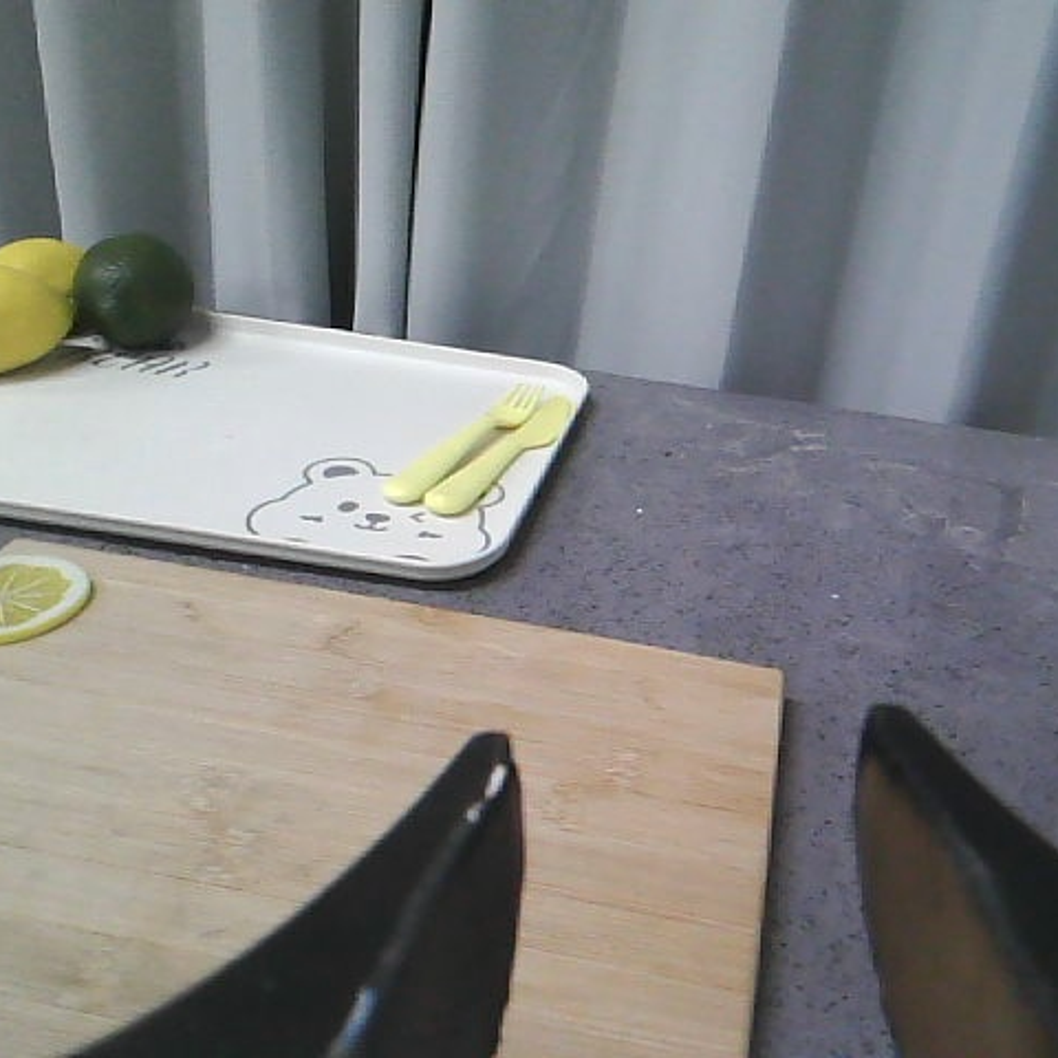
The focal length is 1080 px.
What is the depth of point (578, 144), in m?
0.737
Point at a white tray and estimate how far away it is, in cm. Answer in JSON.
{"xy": [254, 439], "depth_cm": 58.9}
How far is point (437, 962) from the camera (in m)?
0.077
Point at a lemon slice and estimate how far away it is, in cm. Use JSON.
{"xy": [29, 594], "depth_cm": 41.7}
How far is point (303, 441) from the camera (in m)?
0.593
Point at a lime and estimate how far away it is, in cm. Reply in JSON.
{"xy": [133, 292], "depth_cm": 64.3}
